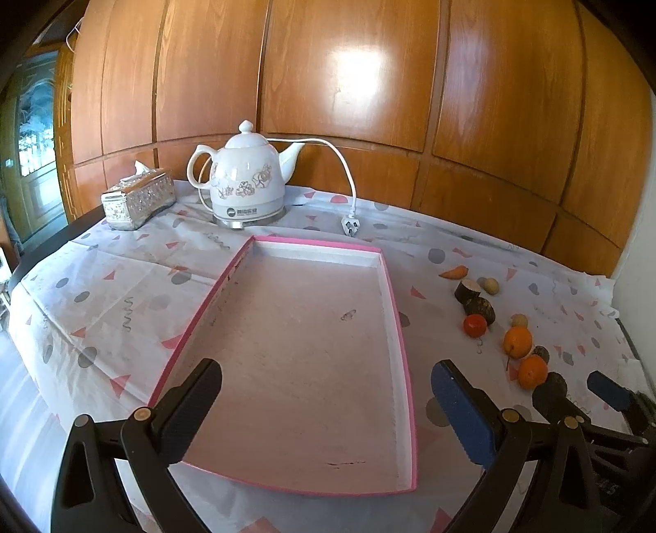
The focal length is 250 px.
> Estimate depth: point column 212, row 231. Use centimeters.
39.8cm
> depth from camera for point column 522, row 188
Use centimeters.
40.8cm
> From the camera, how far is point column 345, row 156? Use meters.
0.485m
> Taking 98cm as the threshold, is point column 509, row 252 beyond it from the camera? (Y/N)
N
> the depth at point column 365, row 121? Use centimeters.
43.0cm
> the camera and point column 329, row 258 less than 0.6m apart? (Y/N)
Y
